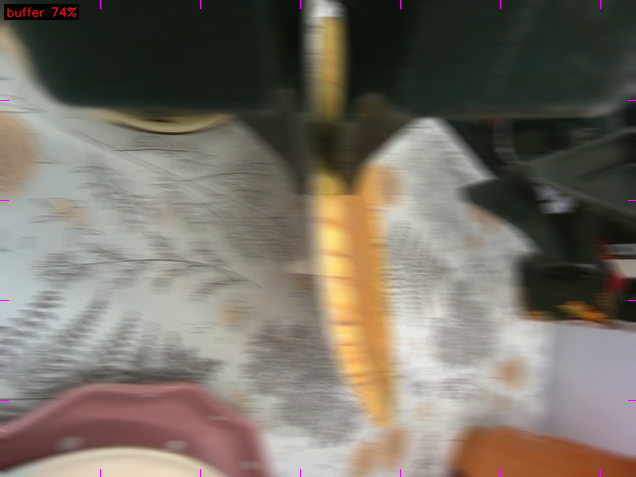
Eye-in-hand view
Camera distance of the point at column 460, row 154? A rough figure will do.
46 centimeters
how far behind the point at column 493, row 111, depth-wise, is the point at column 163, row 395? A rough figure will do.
16 centimeters
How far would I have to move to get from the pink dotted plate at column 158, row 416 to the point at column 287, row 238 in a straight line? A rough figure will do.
14 centimeters
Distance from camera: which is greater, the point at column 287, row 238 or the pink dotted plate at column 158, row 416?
the point at column 287, row 238
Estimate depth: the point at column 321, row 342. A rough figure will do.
30 centimeters
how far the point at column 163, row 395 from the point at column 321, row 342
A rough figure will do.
13 centimeters
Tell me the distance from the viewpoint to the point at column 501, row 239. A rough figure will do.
53 centimeters
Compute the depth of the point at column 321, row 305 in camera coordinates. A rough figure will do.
30 centimeters
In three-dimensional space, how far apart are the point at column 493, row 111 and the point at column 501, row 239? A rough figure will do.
55 centimeters
